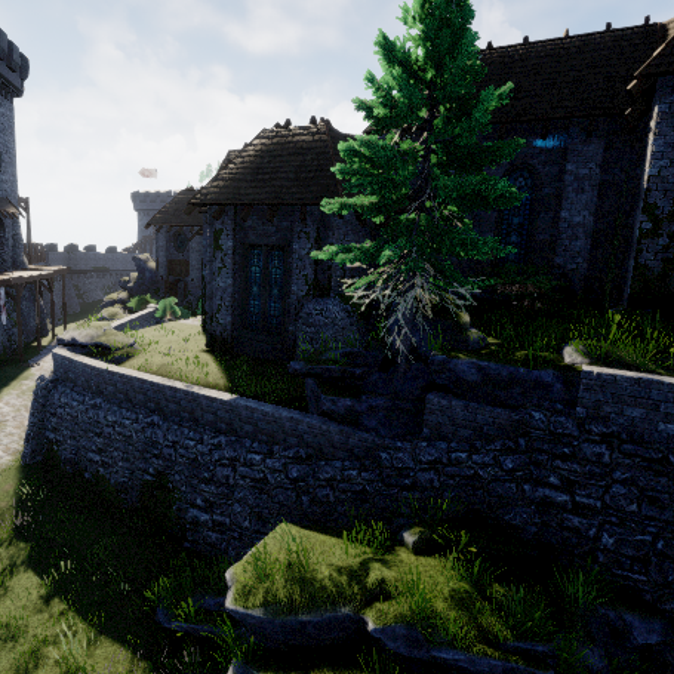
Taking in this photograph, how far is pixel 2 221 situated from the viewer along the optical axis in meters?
36.3

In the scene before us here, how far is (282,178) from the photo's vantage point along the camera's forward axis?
17404 mm

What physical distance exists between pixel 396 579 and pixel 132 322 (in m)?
23.6

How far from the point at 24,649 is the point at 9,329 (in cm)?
3128

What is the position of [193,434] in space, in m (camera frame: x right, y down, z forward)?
(-4.21, 2.85, 13.97)

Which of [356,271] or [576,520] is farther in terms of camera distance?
[356,271]

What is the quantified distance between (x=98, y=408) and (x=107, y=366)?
4.64 ft

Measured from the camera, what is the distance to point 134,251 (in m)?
77.3

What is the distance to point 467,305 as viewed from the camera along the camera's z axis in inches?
631

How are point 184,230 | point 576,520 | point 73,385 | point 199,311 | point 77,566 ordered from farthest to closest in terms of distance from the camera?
point 184,230
point 199,311
point 73,385
point 77,566
point 576,520

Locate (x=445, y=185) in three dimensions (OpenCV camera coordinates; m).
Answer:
(2.28, -3.20, 9.93)

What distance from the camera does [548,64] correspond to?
15.9 m

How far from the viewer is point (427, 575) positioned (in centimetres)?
834

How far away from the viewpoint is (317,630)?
782 centimetres

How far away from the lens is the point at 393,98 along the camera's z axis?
393 inches

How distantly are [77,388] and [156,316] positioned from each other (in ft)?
44.7

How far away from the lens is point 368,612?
7738mm

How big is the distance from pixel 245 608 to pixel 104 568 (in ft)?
24.1

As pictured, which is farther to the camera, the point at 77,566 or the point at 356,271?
the point at 356,271

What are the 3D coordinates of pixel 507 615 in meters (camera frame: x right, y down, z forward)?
(2.76, 4.50, 7.76)

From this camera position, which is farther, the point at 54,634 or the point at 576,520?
the point at 54,634

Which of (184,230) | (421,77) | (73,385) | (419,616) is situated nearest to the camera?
(419,616)

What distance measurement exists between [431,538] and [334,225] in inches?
425
